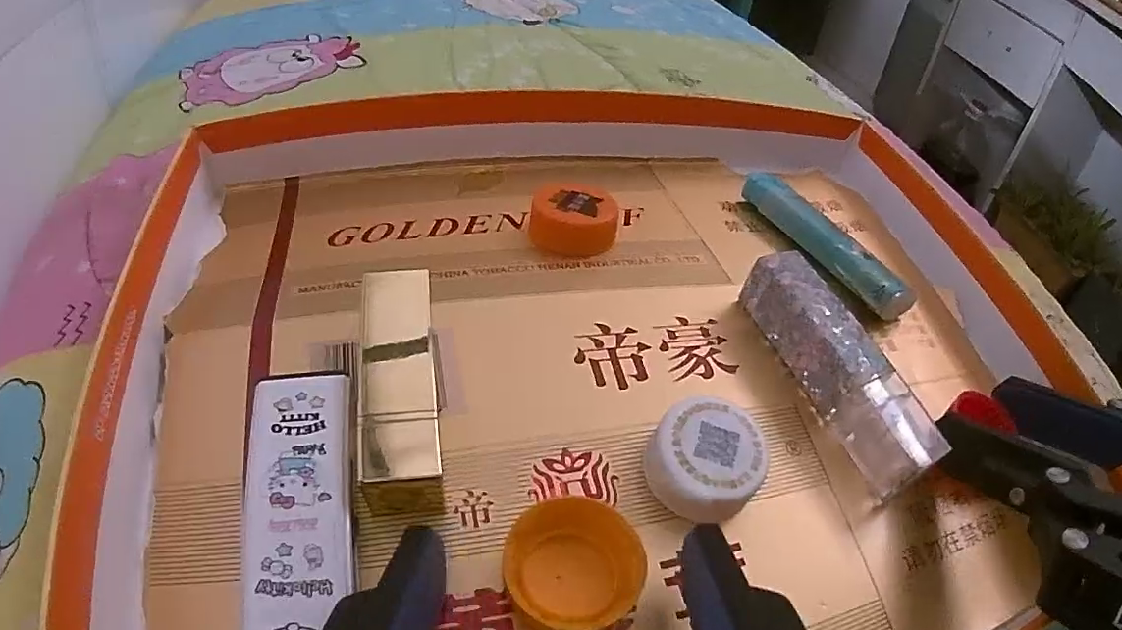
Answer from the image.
Scanning sideways across the image, starting from which edge, right or left, would the Hello Kitty box near 300,494 turn up later?
right

If the camera rolled a full turn around its lens axis, which side of the image would the orange-rimmed tray near 114,386 be on, right or left?
left

